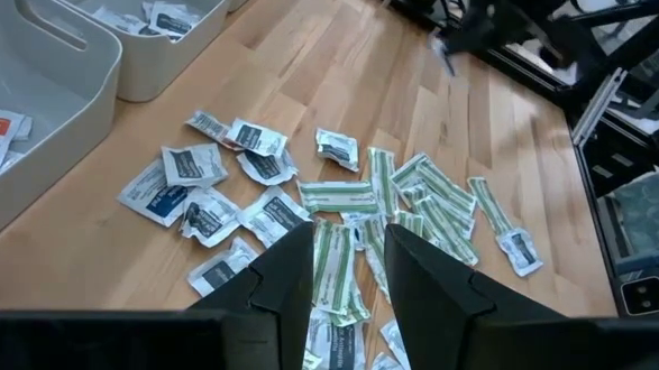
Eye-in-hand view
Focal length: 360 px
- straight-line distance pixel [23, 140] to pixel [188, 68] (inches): 6.6
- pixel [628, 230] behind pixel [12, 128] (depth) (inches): 79.0
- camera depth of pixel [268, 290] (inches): 2.6
